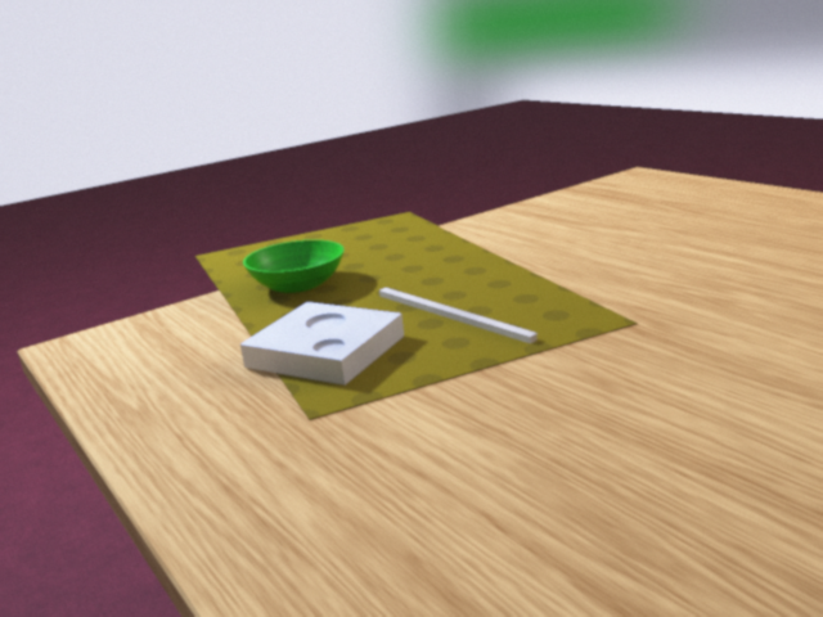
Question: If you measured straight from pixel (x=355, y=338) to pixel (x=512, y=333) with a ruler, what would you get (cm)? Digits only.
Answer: 14.6

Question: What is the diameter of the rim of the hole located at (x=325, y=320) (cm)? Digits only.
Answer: 4.0

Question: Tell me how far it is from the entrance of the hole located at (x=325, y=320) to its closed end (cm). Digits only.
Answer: 0.5

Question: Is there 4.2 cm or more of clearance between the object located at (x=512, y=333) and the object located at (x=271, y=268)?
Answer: yes

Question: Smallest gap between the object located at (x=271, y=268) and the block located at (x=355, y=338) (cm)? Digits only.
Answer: 6.9

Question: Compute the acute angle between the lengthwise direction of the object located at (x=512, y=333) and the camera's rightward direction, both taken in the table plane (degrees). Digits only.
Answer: 47

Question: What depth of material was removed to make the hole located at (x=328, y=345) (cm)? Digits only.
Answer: 0.5

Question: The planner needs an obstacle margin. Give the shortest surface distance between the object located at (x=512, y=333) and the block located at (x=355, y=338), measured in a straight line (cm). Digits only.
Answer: 5.7

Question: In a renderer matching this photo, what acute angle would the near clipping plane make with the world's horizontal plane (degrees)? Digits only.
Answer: 68

